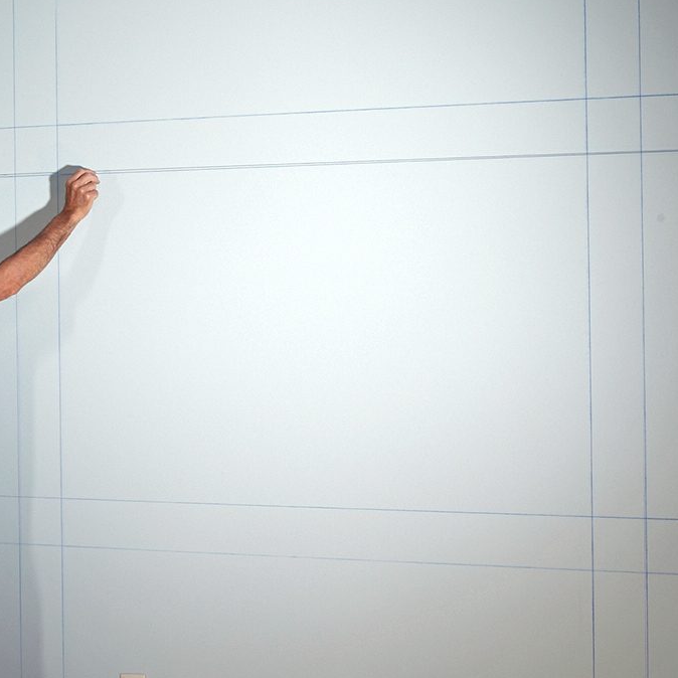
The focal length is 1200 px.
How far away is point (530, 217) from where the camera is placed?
2783 millimetres

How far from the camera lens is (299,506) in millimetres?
2900

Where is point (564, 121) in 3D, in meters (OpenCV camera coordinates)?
(0.51, -0.49, 2.77)

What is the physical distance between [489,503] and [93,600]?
1.05 metres

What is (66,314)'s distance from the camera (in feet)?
9.91

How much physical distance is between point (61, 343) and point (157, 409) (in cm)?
30

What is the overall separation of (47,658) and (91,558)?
29 centimetres

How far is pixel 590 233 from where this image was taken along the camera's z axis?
9.02 ft

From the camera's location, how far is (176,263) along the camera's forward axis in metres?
2.97

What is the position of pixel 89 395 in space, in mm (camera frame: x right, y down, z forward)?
(-637, 144, 3017)

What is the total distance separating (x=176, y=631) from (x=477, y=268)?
3.83 feet

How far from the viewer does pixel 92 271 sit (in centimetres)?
301

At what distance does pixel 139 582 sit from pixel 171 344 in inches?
24.1

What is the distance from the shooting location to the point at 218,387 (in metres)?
2.95

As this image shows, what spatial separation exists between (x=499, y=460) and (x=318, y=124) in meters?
0.90

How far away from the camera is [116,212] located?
300 cm

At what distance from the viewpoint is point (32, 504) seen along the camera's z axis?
3053 millimetres

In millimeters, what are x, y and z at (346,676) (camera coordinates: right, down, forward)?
(19, 817, 2866)
